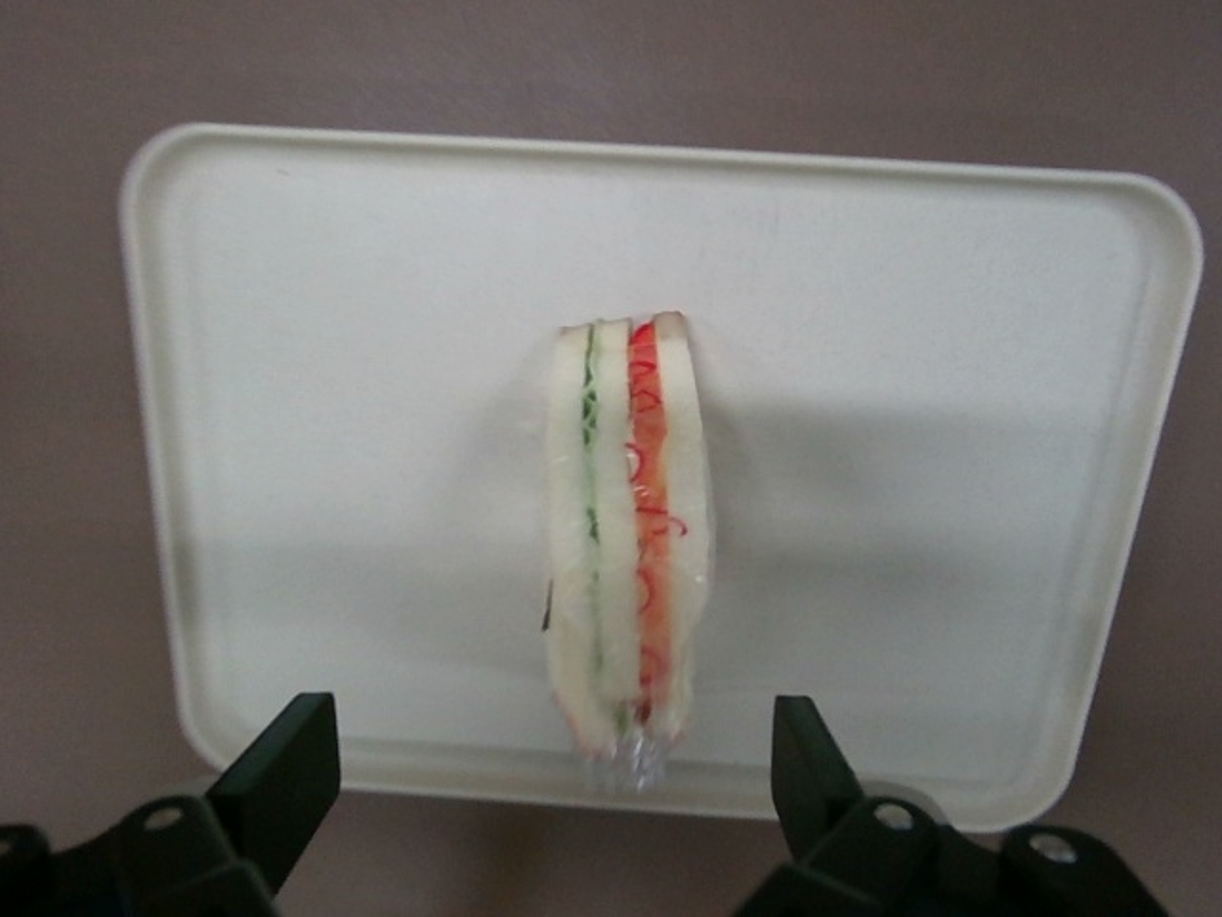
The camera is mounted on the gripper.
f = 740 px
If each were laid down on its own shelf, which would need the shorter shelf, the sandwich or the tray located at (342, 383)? The sandwich.
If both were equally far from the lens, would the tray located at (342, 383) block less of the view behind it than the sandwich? No.
